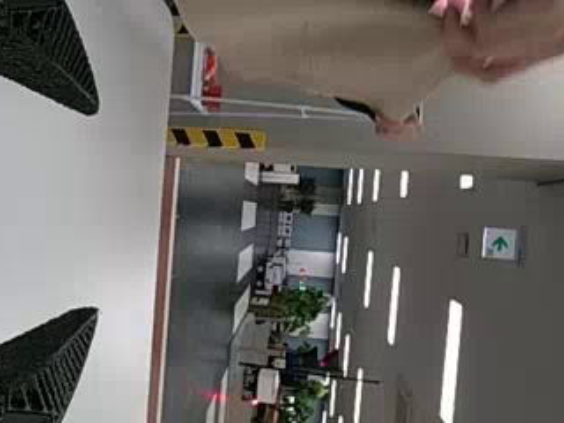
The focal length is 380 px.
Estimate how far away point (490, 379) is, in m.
3.13
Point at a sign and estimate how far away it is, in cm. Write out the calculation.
Pixel: (501, 238)
Opposite edges: (484, 242), (517, 245)
Span in pixels = sqrt((517 - 484)^2 + (245 - 242)^2) = 33 px
Real span: about 23.4 cm
Depth = focal length * real span / span in pixels = 380 * 23.4 / 33 = 269.5 cm
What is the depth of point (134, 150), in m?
0.51
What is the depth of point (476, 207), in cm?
366.6
